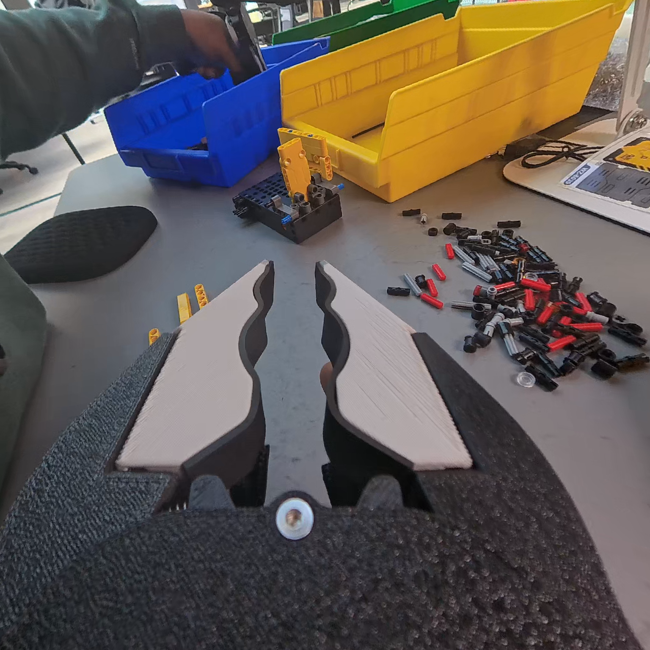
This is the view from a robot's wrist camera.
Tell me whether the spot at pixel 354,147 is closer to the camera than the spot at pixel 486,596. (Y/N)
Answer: N
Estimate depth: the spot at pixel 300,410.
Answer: 205 millimetres
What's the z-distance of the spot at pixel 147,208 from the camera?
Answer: 428 millimetres
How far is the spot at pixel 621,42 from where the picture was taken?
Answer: 371 millimetres
